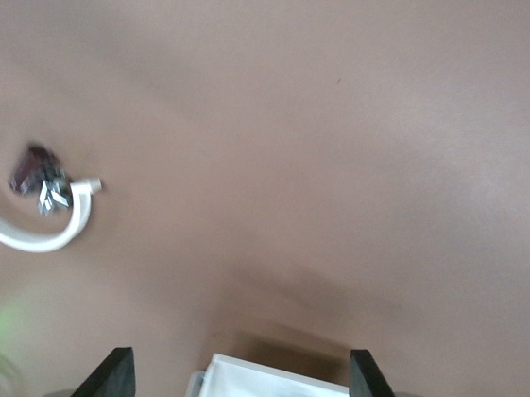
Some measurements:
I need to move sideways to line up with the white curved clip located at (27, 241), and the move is 0.305 metres to the left.
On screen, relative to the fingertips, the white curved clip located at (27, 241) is higher.
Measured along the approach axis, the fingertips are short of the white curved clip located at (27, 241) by 0.321 metres.
